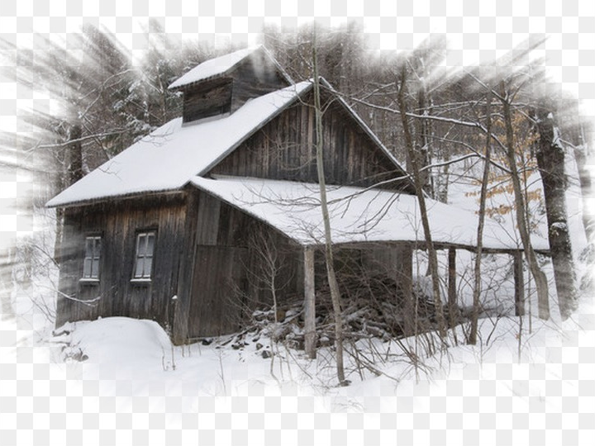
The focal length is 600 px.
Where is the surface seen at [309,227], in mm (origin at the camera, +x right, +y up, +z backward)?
(210, -80, -10457)

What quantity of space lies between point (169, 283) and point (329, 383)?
19.0 ft

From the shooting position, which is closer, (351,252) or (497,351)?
(497,351)

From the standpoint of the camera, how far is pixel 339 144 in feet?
51.6

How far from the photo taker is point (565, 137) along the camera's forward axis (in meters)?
14.4

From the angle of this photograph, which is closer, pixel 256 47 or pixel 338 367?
pixel 338 367

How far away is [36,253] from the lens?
23903 mm

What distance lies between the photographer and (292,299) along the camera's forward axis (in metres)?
13.7

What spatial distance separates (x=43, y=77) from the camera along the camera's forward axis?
19.2 metres

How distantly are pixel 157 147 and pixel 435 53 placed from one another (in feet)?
30.1

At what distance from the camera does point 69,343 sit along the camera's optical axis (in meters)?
12.3

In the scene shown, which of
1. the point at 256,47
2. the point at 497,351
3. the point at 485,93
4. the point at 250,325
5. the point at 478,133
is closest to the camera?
the point at 497,351

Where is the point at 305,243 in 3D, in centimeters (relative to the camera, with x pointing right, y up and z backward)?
(13, -33, -980)

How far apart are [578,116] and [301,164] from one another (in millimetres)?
6676

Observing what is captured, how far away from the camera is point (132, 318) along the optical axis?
14.1 meters

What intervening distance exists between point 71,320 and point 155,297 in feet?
14.3

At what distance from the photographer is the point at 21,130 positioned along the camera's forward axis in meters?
15.5

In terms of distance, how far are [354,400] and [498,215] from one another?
1933cm

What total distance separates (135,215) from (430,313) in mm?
7562

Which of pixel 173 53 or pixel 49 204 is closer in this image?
pixel 49 204

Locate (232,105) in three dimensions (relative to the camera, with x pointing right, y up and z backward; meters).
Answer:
(-1.77, 3.22, -16.24)

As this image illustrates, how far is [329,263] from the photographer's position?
8562 mm

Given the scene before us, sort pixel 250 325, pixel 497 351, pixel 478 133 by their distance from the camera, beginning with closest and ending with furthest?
pixel 497 351, pixel 250 325, pixel 478 133
